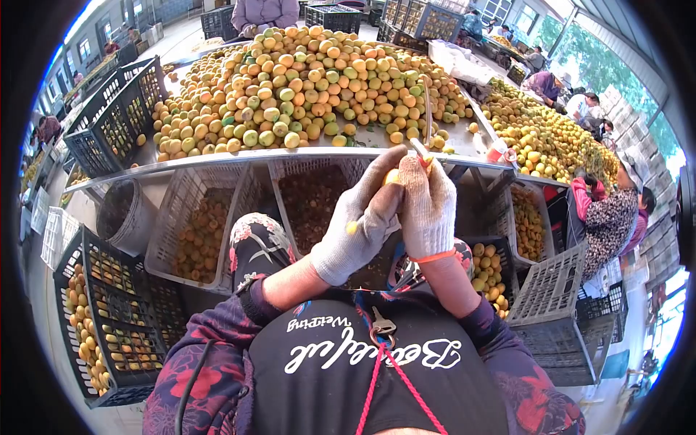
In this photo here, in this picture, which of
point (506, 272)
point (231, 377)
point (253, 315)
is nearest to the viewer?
point (231, 377)

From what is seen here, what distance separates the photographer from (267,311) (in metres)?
0.227

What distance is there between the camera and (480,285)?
2.213 ft

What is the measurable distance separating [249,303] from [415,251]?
7.99 inches

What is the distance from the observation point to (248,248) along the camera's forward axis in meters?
0.433

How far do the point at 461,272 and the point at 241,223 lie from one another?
441 millimetres

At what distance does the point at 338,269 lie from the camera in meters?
0.228

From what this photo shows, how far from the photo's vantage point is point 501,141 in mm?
640

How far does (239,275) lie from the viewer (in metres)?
0.418

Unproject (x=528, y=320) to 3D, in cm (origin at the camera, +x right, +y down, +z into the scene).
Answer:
(52.7, 31.8, 47.2)

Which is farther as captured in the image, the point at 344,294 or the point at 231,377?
the point at 344,294

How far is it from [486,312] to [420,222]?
0.165 m

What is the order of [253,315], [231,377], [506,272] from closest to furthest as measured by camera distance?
[231,377], [253,315], [506,272]

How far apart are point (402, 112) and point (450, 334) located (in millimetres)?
699

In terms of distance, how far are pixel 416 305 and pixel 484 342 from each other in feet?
0.391

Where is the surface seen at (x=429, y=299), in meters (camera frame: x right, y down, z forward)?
(0.093, 0.106, 0.261)

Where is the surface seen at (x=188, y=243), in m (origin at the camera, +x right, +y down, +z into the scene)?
(-0.689, 0.109, 0.714)

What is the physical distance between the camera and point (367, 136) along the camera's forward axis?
2.277 ft

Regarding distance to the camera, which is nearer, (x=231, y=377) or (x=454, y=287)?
(x=231, y=377)

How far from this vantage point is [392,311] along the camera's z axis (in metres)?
0.250

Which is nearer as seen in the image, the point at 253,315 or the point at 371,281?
the point at 253,315

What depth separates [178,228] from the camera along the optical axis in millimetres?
694

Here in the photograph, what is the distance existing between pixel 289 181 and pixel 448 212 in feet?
2.887
